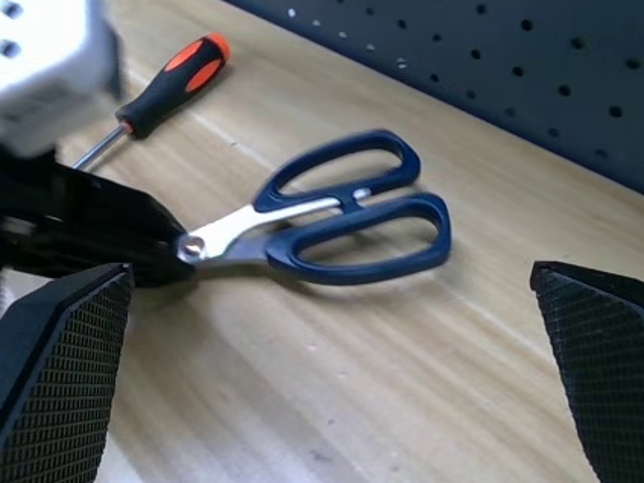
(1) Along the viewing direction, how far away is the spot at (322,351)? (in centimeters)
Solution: Depth: 24.0 cm.
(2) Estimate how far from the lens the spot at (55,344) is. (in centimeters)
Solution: The spot at (55,344) sits about 7.1 cm away.
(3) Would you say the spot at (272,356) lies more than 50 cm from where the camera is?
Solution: No.
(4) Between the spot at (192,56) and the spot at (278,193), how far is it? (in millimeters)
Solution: The distance is about 128 mm.
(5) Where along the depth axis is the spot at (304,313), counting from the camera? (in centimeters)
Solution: Depth: 25.3 cm.
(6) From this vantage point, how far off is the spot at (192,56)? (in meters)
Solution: Depth: 0.354 m.
